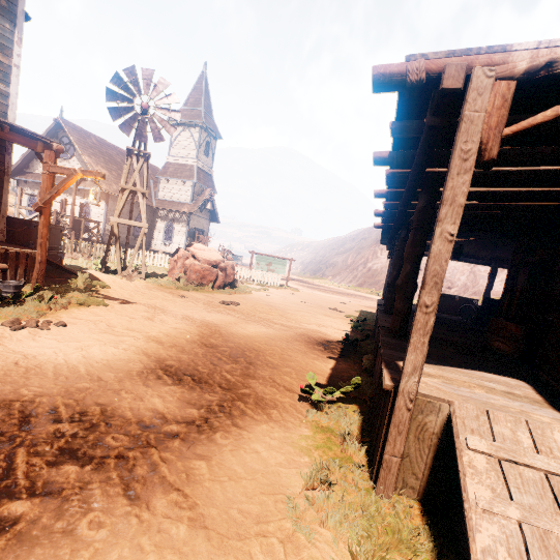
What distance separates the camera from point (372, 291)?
4365 cm

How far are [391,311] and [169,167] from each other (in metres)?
30.1

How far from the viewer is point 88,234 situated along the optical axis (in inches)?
1115

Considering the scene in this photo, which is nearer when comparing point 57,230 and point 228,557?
point 228,557

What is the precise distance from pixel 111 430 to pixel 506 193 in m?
7.10

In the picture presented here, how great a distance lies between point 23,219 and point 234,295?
8.00 meters

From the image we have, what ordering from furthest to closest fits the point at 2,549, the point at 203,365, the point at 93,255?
the point at 93,255, the point at 203,365, the point at 2,549

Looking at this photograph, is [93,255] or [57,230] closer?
[57,230]

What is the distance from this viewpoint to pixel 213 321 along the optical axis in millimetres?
8831

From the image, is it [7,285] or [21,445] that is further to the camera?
[7,285]

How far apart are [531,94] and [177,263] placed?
1558cm

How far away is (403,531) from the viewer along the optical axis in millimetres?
2279

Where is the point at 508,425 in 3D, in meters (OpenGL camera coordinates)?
(1.79, -1.15, -2.52)

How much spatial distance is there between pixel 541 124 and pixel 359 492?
10.4ft

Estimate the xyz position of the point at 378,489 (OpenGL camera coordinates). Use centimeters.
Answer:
(84, -180, -272)

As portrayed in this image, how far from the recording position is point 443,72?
2.68m

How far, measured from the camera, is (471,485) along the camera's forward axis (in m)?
2.07

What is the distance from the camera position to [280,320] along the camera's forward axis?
10.8 m

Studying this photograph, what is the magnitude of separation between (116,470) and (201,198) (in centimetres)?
3242

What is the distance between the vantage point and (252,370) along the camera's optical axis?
547 centimetres

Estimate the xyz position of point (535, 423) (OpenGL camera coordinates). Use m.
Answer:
(2.02, -1.14, -2.55)

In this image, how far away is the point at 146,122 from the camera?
561 inches

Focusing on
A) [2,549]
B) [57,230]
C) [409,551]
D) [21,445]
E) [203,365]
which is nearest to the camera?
[2,549]
